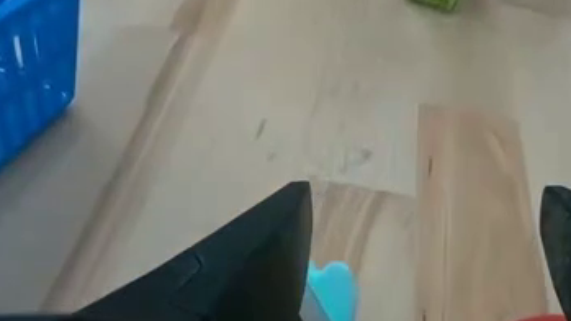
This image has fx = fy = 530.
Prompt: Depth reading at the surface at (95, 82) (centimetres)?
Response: 22.9 cm.

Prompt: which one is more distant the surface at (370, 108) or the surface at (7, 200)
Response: My answer is the surface at (370, 108).

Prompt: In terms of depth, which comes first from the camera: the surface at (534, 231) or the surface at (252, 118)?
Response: The surface at (534, 231), I think.

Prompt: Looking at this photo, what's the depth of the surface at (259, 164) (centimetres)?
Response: Looks like 20.5 cm.

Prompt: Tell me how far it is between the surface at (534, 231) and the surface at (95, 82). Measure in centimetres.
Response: About 18.4 cm, straight-line.

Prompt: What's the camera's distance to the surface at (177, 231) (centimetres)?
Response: About 18.6 cm.

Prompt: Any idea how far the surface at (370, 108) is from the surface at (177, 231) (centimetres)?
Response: About 9.5 cm.

